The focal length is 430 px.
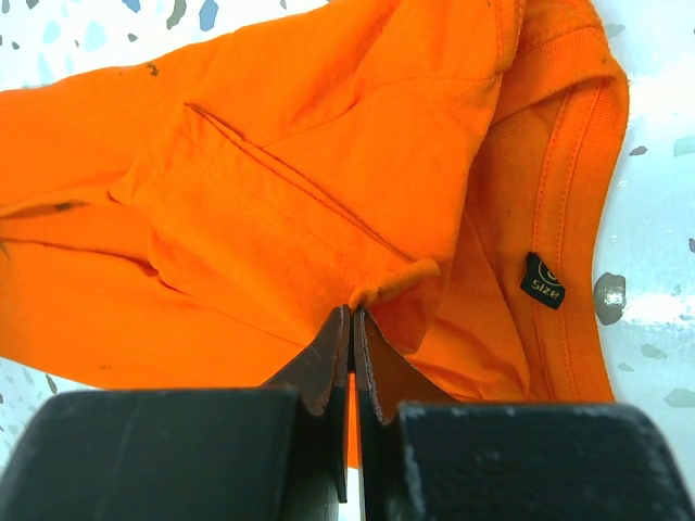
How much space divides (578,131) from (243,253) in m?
0.14

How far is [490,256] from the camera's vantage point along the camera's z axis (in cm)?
17.1

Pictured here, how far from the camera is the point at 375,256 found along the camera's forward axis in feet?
0.56

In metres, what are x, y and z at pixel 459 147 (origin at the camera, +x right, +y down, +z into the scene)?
(0.036, -0.042, 0.150)

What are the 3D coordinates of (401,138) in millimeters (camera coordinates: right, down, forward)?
(17, -48, 159)

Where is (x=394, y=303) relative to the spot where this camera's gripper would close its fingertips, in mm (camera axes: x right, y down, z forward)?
(16, -4, 12)

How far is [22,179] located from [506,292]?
1.023ft

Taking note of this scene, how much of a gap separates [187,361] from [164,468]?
10.08 inches

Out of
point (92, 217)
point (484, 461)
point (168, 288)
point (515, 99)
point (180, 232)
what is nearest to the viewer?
point (484, 461)

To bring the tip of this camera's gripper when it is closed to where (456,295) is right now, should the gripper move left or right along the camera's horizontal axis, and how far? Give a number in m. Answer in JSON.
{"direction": "right", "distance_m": 0.043}

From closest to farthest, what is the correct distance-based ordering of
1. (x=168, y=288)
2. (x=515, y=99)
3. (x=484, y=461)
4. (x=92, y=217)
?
(x=484, y=461) → (x=515, y=99) → (x=168, y=288) → (x=92, y=217)

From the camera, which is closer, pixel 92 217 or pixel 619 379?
pixel 619 379

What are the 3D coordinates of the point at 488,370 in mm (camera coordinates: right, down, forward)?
(53, 42, 172)

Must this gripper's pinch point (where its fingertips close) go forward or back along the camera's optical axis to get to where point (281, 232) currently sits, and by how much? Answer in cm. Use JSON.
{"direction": "forward", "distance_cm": 3.9}

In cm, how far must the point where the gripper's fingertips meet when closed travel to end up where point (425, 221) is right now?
4.5

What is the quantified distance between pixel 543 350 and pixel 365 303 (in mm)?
76

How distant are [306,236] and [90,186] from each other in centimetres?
16.3

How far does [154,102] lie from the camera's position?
0.22 metres

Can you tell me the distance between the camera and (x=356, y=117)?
0.557ft

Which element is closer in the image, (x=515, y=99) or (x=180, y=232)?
(x=515, y=99)

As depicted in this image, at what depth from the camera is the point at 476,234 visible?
0.561 ft

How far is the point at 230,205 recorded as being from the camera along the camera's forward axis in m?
0.20

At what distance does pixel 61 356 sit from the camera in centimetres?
32.5

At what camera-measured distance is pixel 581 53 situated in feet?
0.45

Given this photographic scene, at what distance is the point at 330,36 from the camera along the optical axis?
16.6 centimetres

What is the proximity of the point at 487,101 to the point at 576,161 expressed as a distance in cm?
3.9

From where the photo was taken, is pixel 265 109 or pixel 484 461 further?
pixel 265 109
